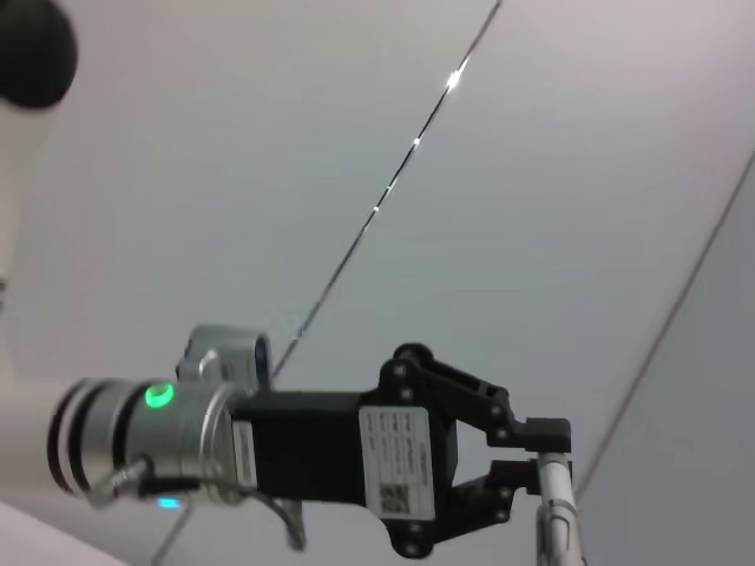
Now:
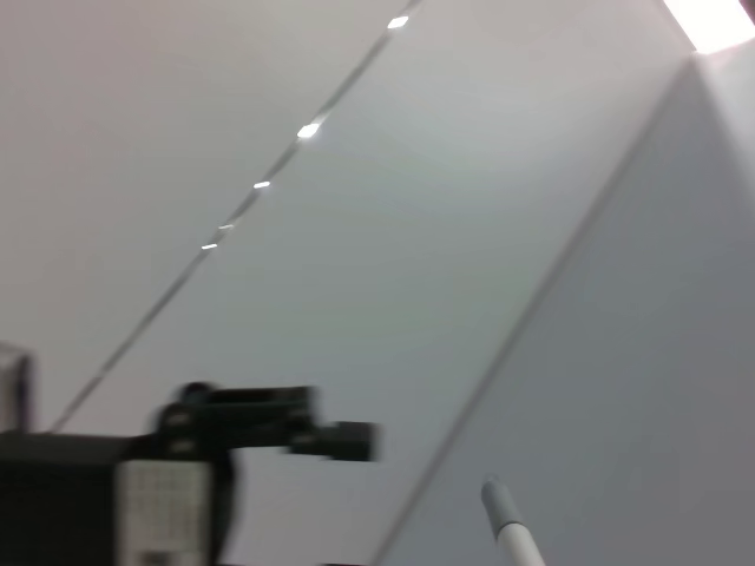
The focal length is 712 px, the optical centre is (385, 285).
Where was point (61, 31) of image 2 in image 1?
[223, 18]
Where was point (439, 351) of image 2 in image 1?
[604, 292]
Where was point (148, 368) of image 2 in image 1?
[325, 323]
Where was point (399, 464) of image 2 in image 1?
[569, 405]
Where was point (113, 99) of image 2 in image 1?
[274, 77]
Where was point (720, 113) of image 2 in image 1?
out of view
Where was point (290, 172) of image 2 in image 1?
[440, 126]
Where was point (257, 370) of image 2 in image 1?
[424, 321]
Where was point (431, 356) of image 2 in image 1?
[595, 298]
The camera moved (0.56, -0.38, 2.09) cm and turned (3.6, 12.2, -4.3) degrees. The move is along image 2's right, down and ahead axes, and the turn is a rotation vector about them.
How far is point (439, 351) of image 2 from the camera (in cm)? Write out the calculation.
In image 1: (604, 292)
Lens distortion: small
Corrected for the turn = (604, 292) rotated by (-3.6, -12.2, 4.3) degrees = (444, 346)
Parallax in x = 444 − 439 = 5 px, too small to triangulate
Depth by eye ≈ 82.1 cm
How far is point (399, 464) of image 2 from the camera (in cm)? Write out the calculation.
In image 1: (569, 405)
Lens distortion: small
Corrected for the turn = (569, 405) rotated by (-3.6, -12.2, 4.3) degrees = (404, 455)
Parallax in y = 455 − 464 = -9 px, too small to triangulate
Depth by eye ≈ 79.8 cm
